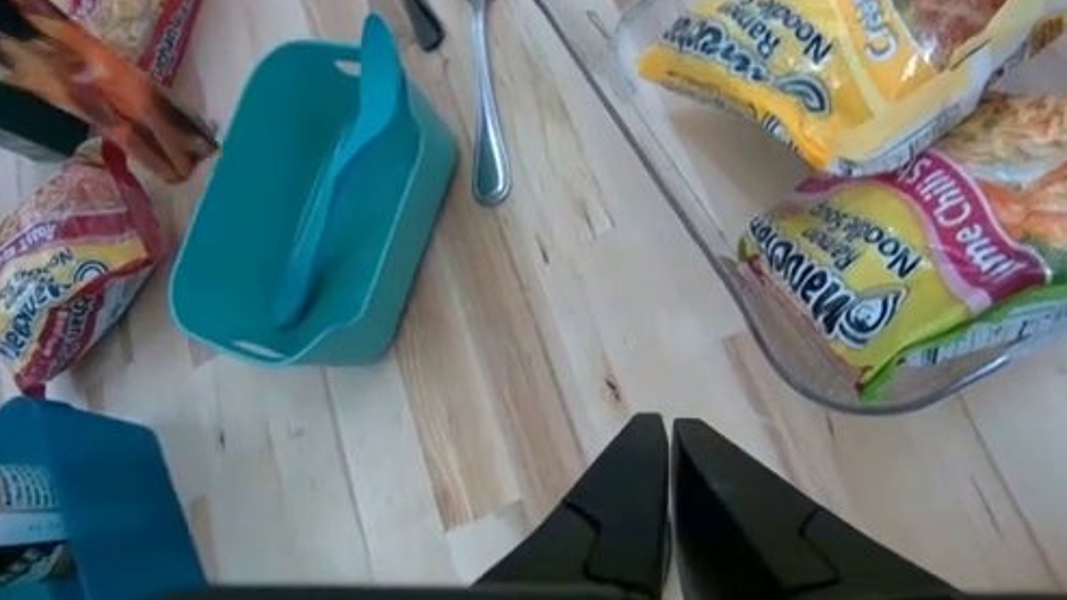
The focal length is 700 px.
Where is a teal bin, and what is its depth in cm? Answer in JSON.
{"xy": [297, 107], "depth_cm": 37.0}
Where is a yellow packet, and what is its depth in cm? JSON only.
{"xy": [851, 48], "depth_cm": 22.1}
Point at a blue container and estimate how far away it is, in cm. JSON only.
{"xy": [96, 451], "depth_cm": 36.4}
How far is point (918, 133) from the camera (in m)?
0.214
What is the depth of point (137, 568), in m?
0.340
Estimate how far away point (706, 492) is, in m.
0.079
